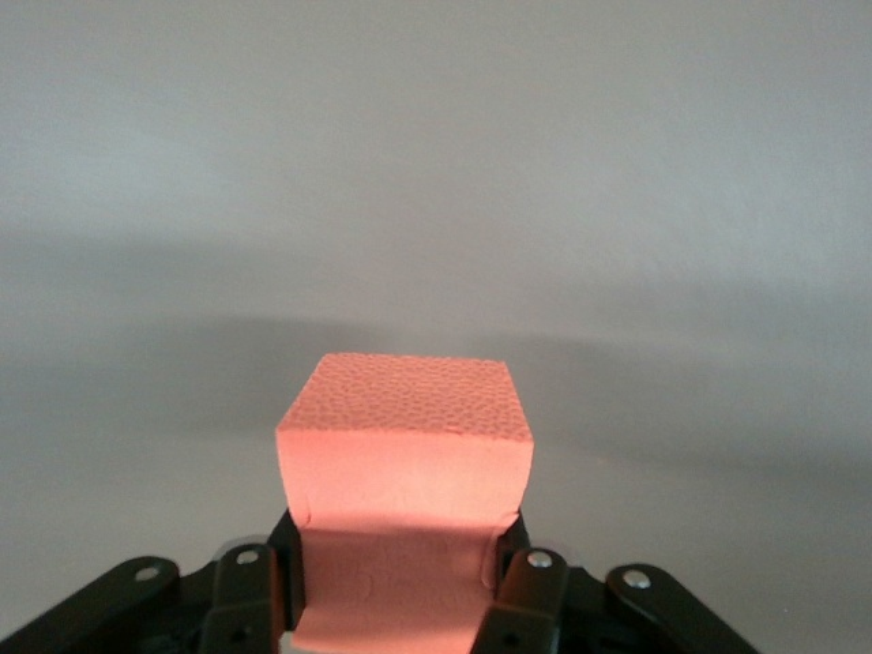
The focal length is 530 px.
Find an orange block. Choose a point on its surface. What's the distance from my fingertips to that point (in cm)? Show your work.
Where the fingertips would meet: at (407, 532), depth ≈ 16.4 cm
Orange block: at (406, 450), depth ≈ 12.5 cm
Ahead = object depth - fingertip depth = 12.5 - 16.4 = -3.9 cm
Right of the fingertips ≈ 0.2 cm
Down from the fingertips ≈ -3.5 cm
Distance = sqrt(ahead^2 + right^2 + down^2) = sqrt((-3.9)^2 + 0.2^2 + (-3.5)^2) = 5.2 cm
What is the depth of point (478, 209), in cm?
30.5
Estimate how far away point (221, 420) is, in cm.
33.0
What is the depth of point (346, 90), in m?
0.29
